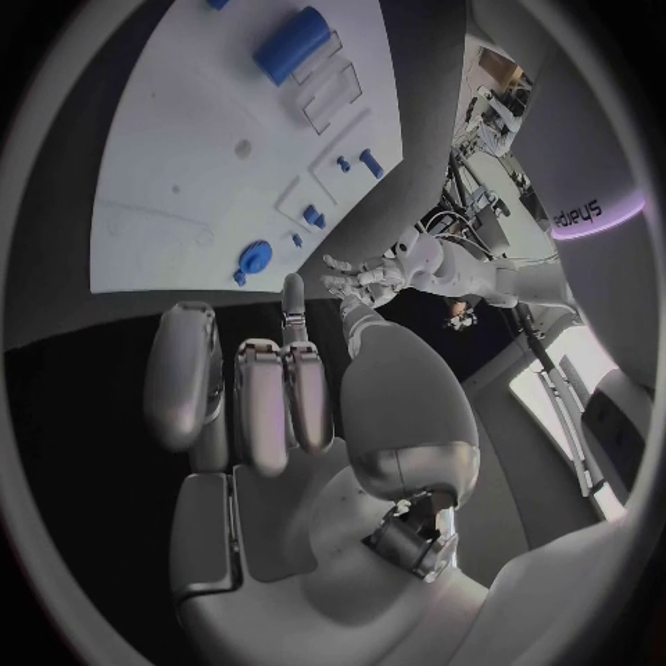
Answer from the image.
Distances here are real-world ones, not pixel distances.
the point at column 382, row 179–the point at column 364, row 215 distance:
0.092 metres
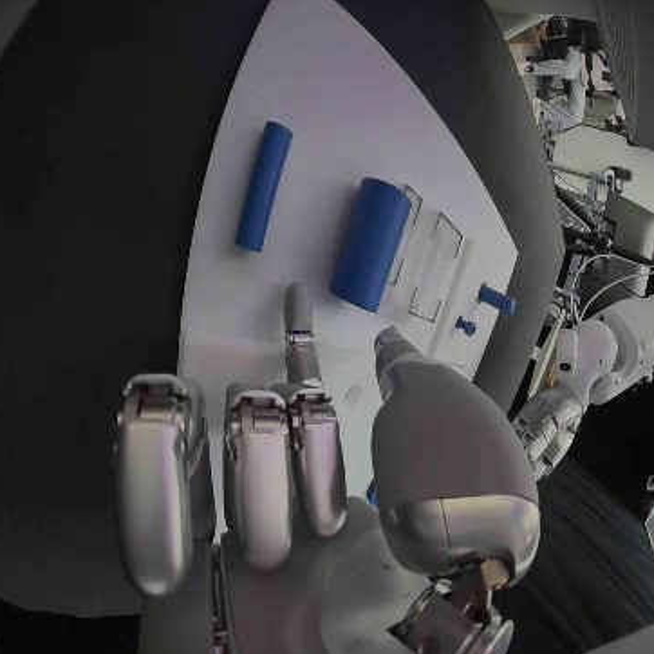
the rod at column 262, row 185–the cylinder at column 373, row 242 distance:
0.062 metres
